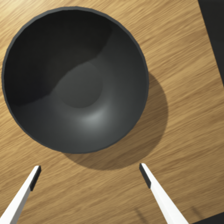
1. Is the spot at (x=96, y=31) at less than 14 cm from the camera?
no
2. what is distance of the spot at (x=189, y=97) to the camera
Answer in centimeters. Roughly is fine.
26 cm
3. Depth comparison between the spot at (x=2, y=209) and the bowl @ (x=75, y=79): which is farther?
the spot at (x=2, y=209)
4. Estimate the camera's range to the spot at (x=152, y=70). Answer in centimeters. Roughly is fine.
24 cm
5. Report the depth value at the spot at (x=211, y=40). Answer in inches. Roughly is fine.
40 in
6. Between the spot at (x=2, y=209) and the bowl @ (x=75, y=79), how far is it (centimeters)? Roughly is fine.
33 cm
